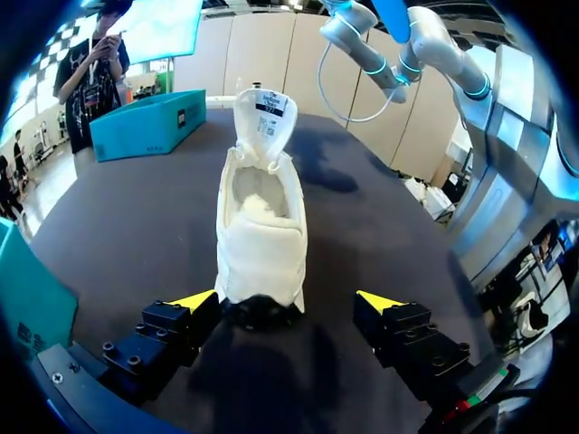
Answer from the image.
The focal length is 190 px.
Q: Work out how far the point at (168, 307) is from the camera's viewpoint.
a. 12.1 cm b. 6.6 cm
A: b
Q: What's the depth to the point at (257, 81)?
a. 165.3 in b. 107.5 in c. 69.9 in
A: c
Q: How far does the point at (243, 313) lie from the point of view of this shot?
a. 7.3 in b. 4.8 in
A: b
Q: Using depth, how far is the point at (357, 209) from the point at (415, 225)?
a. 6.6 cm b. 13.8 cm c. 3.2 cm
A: b
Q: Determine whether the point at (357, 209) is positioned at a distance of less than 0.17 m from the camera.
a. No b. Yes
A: a
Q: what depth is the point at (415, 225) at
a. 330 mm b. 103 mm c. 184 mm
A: a
